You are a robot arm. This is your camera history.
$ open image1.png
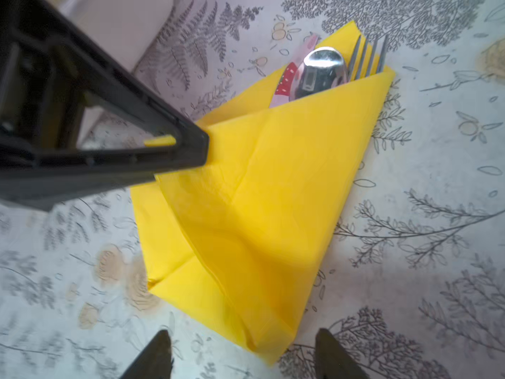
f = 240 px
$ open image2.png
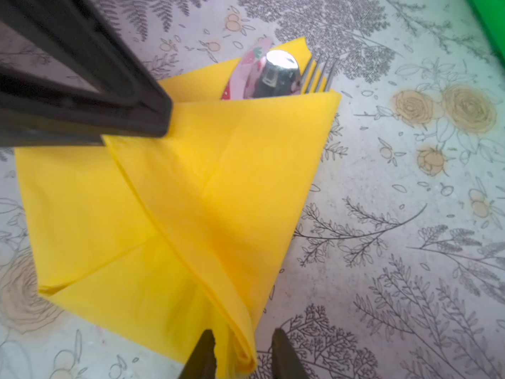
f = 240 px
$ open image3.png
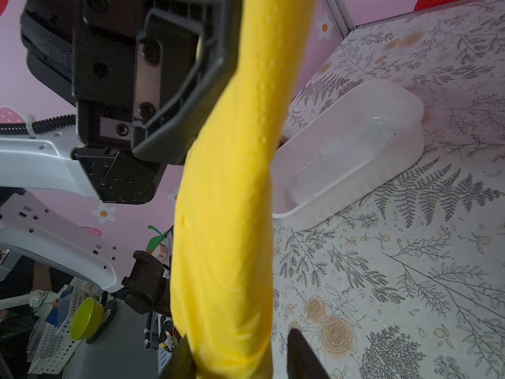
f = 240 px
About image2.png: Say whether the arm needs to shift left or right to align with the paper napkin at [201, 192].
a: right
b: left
b
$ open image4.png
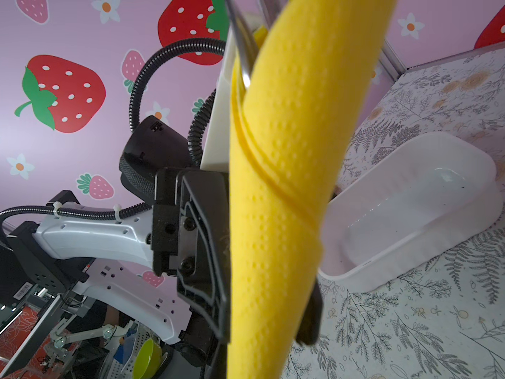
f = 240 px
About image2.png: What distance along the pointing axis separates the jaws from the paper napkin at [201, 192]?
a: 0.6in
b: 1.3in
b
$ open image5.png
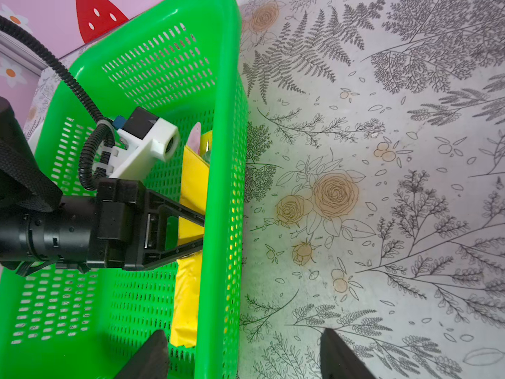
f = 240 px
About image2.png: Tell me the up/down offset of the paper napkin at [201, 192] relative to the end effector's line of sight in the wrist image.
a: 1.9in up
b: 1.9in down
a
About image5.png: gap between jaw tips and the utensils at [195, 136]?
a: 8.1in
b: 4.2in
a
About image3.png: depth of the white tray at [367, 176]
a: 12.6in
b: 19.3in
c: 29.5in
a
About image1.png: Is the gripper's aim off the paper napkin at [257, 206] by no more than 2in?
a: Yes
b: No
a
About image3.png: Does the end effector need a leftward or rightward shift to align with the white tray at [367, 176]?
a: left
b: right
b
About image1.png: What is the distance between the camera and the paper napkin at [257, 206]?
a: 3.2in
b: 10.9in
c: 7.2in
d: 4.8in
d
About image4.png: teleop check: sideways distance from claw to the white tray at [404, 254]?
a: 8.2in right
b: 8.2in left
a
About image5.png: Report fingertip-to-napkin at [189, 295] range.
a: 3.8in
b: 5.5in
b
